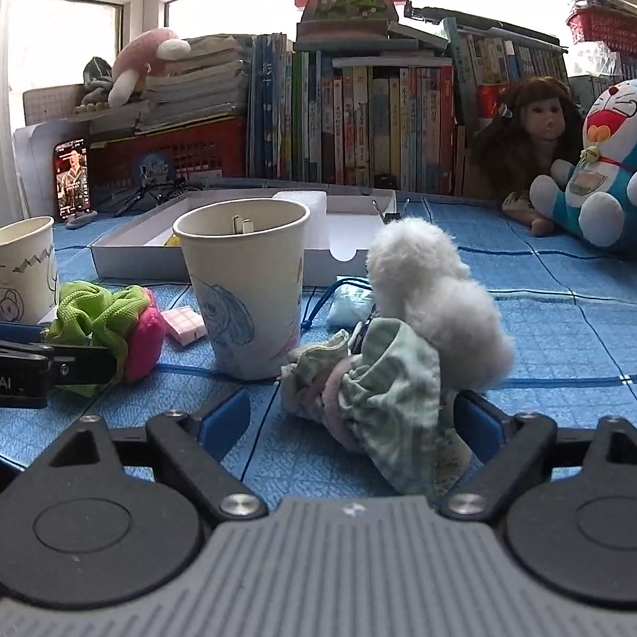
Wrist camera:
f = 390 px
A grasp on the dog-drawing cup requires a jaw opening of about 5.9 centimeters.
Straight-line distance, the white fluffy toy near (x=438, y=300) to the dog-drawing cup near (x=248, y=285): 9.2 centimeters.
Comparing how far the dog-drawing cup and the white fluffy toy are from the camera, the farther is the dog-drawing cup.
